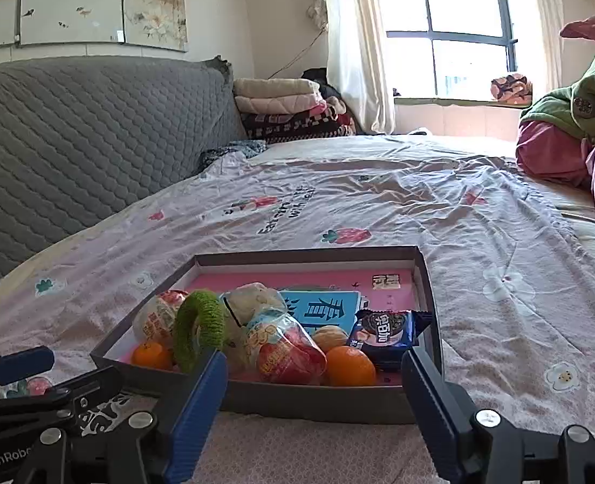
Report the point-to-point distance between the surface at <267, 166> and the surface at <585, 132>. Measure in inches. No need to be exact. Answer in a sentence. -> The real-world distance between the surface at <267, 166> and the surface at <585, 132> is approximately 37 in.
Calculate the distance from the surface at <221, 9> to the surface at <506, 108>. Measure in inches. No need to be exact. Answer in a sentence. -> The Euclidean distance from the surface at <221, 9> to the surface at <506, 108> measures 98 in.
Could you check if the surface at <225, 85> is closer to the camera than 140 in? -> yes
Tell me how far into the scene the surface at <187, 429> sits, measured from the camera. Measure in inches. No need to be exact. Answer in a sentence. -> From the look of it, the surface at <187, 429> is 3 in from the camera.
